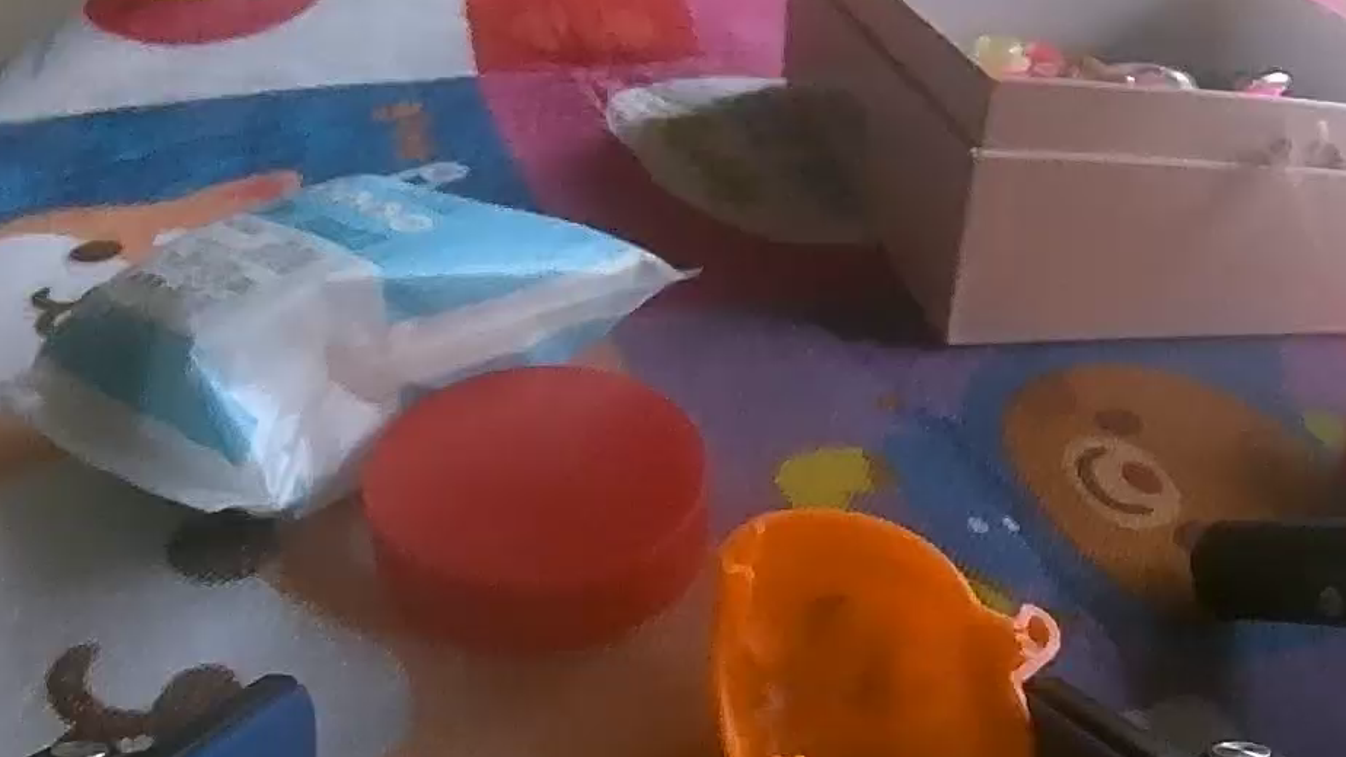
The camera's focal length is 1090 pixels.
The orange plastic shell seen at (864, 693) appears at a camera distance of 0.140 m.
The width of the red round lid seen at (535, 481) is 0.060 m.
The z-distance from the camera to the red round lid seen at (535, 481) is 0.193 m.
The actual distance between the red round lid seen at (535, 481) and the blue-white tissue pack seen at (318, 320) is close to 0.049 m.
